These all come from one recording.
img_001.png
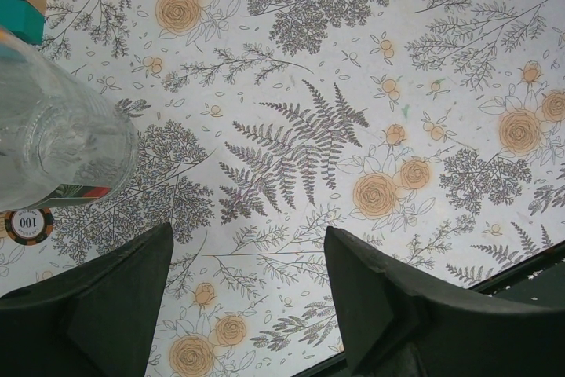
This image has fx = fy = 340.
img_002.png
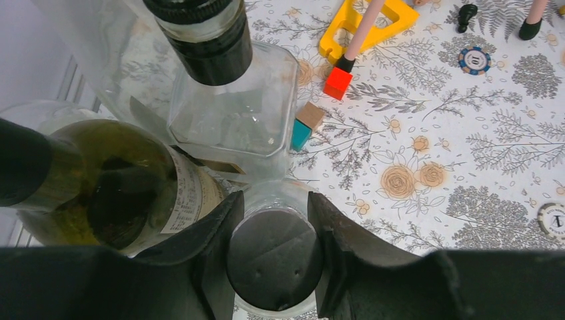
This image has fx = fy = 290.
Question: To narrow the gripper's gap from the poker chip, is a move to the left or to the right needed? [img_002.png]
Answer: right

